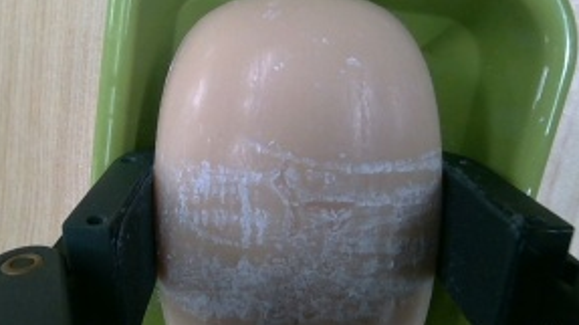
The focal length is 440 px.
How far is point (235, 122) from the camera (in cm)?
6.7
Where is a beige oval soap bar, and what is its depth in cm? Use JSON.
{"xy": [297, 168], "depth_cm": 6.6}
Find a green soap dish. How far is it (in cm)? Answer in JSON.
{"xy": [479, 3], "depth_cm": 8.9}
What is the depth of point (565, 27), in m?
0.081
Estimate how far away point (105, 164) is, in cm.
8.7
